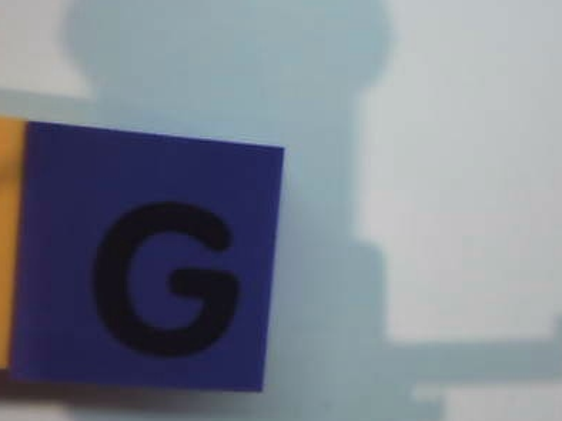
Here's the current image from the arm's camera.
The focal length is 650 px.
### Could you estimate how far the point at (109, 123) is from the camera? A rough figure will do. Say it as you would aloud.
nineteen centimetres

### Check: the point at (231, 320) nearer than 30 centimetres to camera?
yes

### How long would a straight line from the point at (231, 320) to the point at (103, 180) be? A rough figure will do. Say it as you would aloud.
four centimetres

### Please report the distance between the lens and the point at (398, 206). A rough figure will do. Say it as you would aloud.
twenty centimetres

